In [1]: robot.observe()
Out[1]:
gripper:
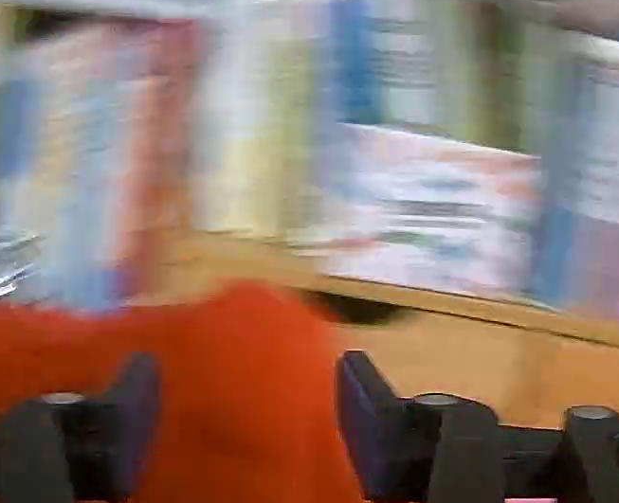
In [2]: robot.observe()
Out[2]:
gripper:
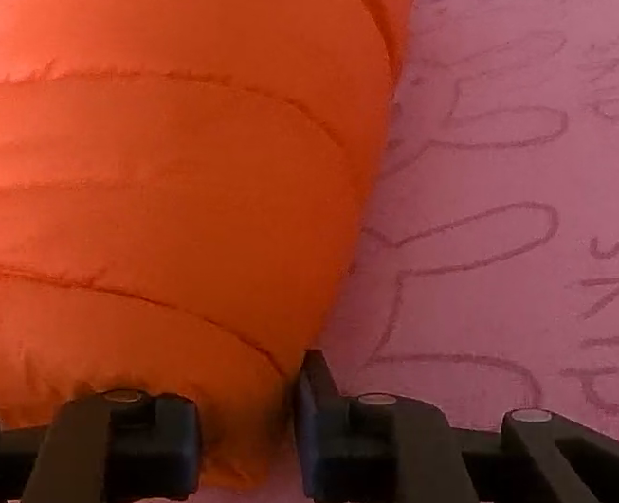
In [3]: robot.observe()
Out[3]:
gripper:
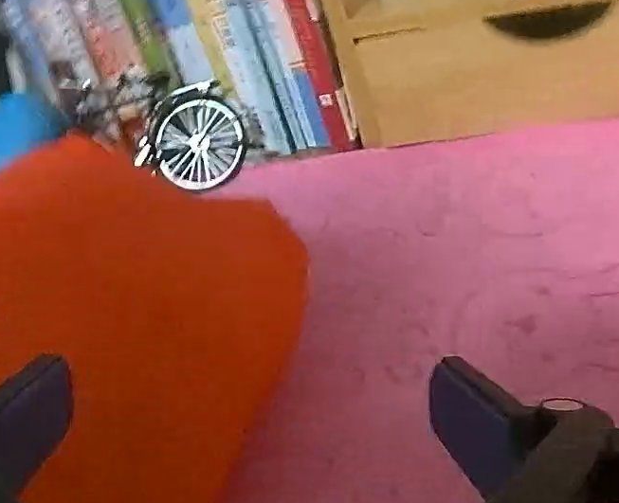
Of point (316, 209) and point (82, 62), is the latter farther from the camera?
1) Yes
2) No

1

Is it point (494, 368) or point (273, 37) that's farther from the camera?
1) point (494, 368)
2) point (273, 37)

2

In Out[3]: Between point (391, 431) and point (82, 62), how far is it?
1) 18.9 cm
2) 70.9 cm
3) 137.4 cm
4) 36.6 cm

4

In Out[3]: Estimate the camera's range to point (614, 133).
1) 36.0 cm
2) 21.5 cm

1

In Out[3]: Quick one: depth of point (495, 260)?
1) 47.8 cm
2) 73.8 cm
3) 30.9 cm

3

